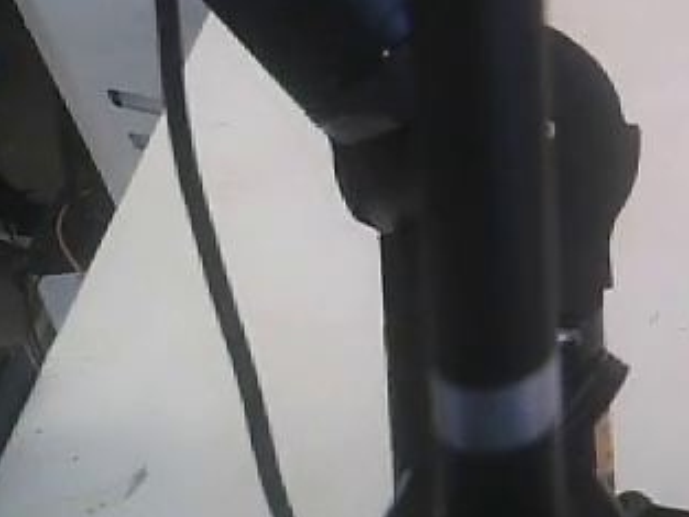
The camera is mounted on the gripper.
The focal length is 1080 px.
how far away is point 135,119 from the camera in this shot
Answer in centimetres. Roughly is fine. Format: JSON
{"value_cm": 200}
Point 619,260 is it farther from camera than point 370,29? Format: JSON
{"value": true}
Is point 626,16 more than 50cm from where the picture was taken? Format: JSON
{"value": true}
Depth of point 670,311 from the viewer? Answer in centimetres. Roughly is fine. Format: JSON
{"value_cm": 51}
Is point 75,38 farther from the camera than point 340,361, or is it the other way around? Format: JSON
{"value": "point 75,38"}
